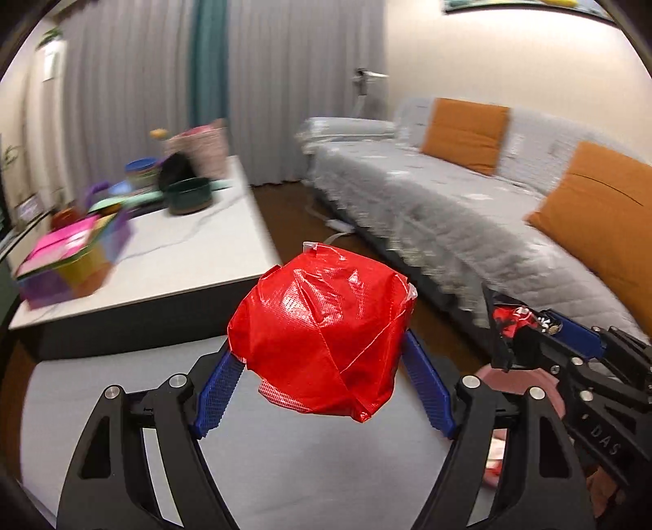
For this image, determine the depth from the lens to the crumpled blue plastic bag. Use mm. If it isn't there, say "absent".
absent
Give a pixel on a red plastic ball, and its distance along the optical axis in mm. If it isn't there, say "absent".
x=321, y=338, 96 mm
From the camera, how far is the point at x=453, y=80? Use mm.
Roughly 1151 mm from the viewpoint.
